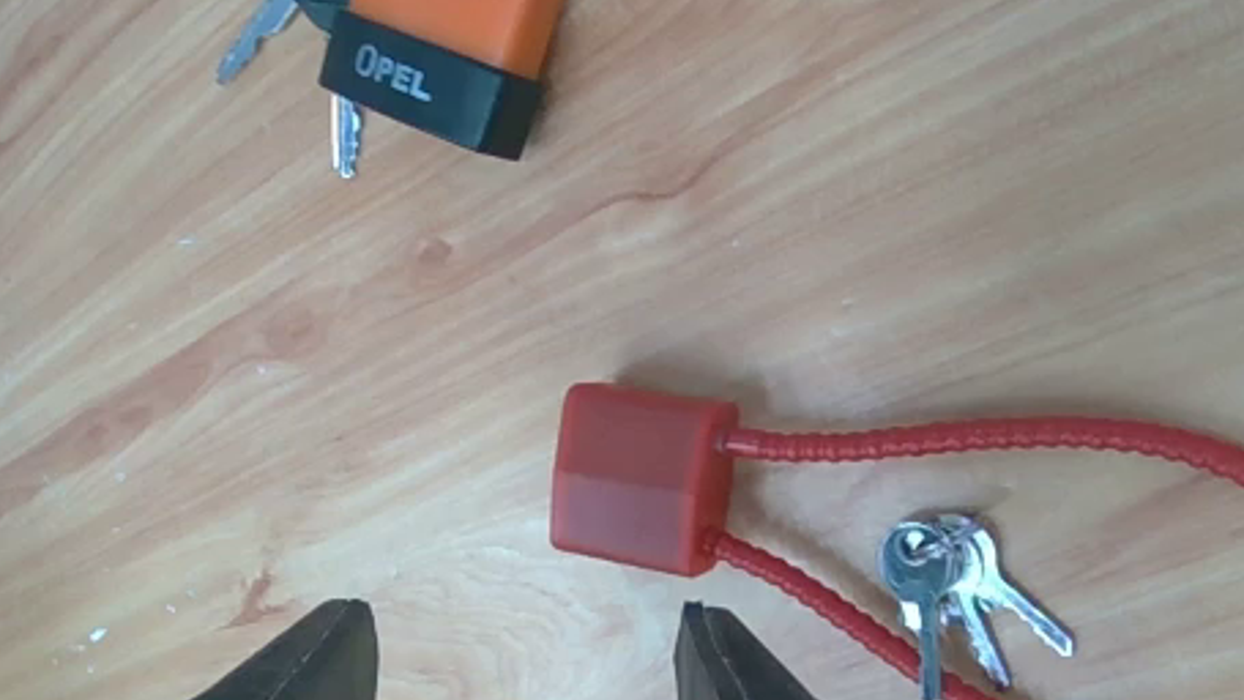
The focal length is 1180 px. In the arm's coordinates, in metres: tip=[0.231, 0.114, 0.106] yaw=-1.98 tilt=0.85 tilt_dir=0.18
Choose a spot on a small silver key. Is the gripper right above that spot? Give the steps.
Small silver key: at (920, 548)
Going straight down, the gripper lands at: (791, 498)
Error right in the picture ≈ 0.027 m
Error up in the picture ≈ -0.006 m
Picture right, in the arm's axes = (cos(yaw), sin(yaw)) = (cos(-1.98), sin(-1.98)) = (-0.398, -0.917)
Picture up, in the arm's axes = (-sin(yaw), cos(yaw)) = (0.917, -0.398)
Move = error right × picture right + error up × picture up = 0.027 × (-0.398, -0.917) + (-0.006) × (0.917, -0.398) = (-0.016, -0.022) m
Goal = tip + move = (0.231, 0.114) + (-0.016, -0.022) = (0.215, 0.092) m
Distance to move = √((-0.016)² + (-0.022)²) = 0.027 m
Lined up (within 0.02 m)? 0.027 ≥ 0.02, so no
